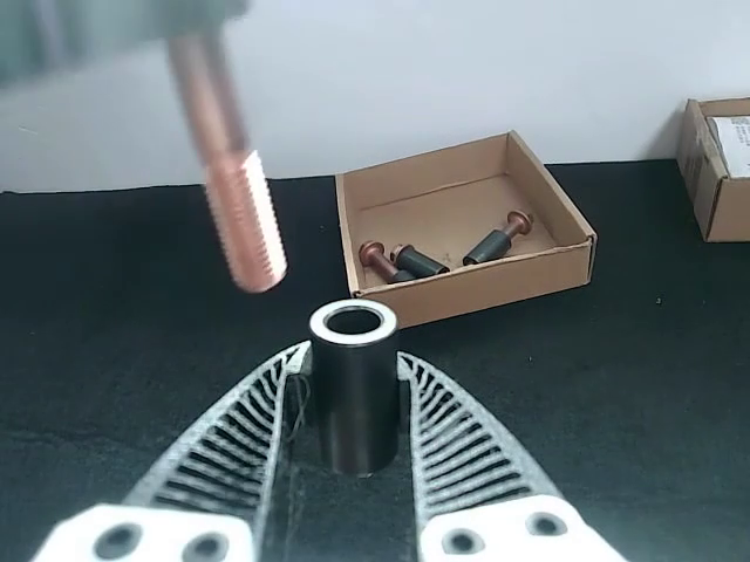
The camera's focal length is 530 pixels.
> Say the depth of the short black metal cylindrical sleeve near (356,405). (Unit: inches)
Somewhere near 4.4 inches.
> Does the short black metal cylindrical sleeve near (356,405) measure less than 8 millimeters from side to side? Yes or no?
No
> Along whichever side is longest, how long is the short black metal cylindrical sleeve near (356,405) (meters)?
It's 0.041 meters long.
